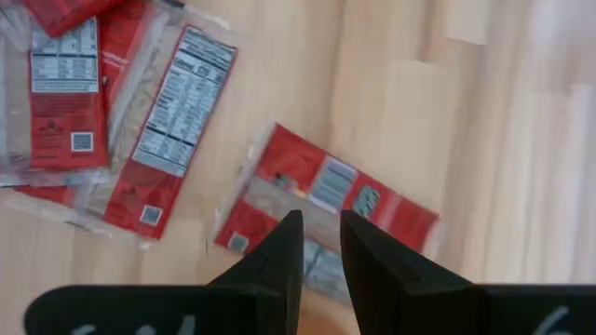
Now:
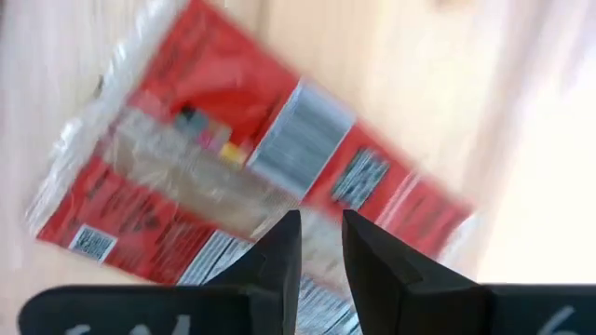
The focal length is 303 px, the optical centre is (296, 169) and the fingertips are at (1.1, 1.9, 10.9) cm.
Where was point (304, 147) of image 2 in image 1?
[334, 187]
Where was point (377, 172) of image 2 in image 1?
[374, 197]
